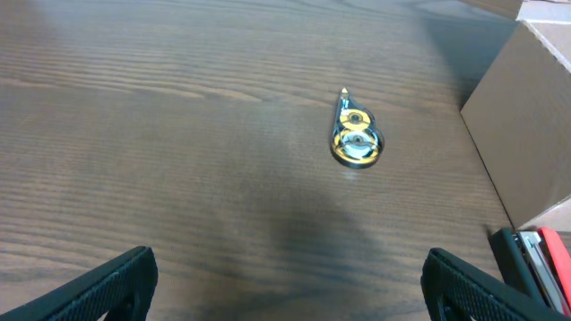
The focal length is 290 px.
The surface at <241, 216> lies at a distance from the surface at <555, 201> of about 0.215 m.
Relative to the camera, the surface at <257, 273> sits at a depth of 0.199 m.
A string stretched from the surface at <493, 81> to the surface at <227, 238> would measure 0.260 m.
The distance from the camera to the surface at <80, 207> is 0.225 m.
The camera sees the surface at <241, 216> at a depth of 0.224 m.
